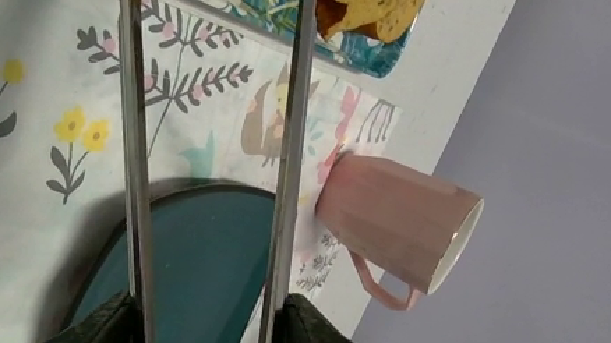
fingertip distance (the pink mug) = 0.281 m.
